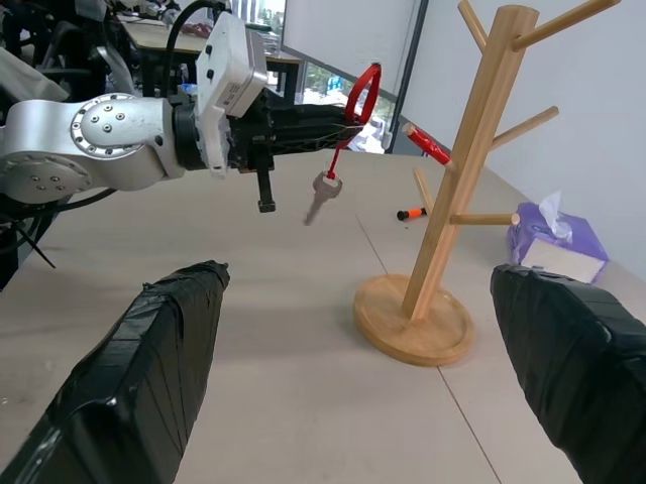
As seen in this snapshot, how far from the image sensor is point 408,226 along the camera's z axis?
0.591 meters

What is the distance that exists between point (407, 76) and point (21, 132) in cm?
112.3

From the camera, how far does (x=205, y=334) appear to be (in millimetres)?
87

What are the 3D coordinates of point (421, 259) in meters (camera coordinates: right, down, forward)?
(0.097, 0.017, 0.371)

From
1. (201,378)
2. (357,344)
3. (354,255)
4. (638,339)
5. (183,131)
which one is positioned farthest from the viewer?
(354,255)

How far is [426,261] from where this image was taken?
1.197 ft

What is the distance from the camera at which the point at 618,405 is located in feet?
0.200

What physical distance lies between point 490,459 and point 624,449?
10.88 inches

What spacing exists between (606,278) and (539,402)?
61.1 centimetres

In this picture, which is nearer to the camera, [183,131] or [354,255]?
[183,131]

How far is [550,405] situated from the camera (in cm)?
7.6

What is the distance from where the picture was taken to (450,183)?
32.6cm

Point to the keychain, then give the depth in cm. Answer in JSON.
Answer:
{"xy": [329, 186], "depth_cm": 36.5}

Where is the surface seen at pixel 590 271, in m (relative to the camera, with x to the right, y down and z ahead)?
(0.348, 0.038, 0.500)

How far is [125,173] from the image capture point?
28.4 centimetres

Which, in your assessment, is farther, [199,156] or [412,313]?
[412,313]

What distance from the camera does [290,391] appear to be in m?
0.324

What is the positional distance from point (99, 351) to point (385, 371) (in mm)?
323
